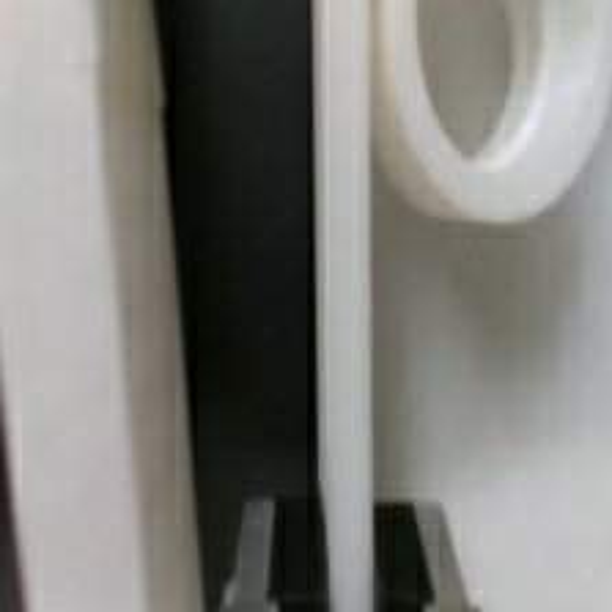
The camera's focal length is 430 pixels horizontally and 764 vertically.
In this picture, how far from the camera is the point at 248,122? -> Its depth is about 10 centimetres.
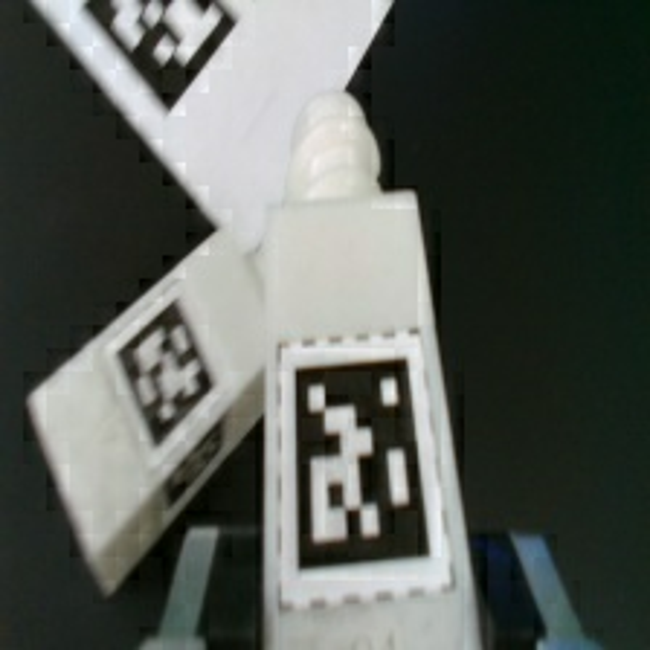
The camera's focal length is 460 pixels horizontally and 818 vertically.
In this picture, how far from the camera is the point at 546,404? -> Its depth is about 20 centimetres.
